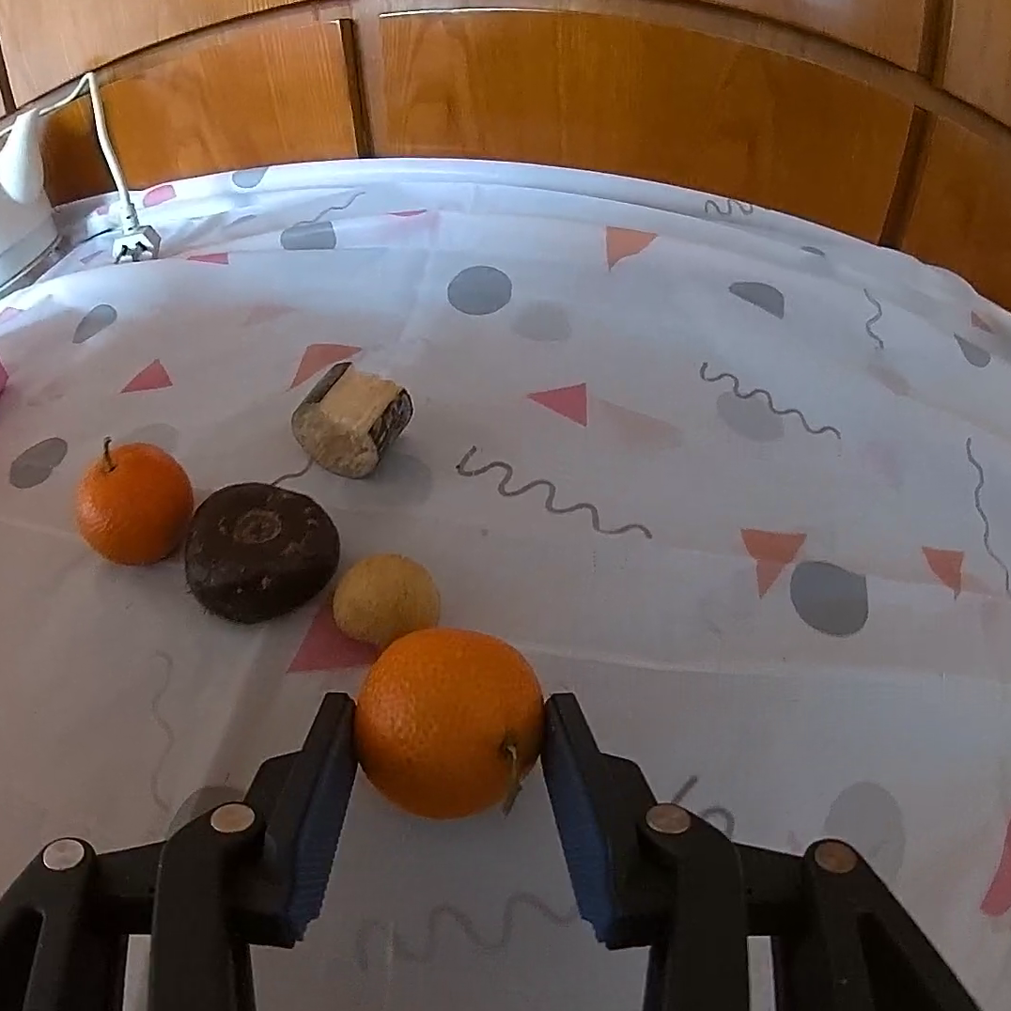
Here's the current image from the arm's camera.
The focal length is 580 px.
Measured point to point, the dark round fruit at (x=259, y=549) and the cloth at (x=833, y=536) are 18.3cm apart.
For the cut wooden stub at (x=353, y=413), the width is 3.0cm.
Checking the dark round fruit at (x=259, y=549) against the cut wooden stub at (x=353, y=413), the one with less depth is the dark round fruit.
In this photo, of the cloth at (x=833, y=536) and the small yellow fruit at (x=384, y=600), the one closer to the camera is the small yellow fruit.
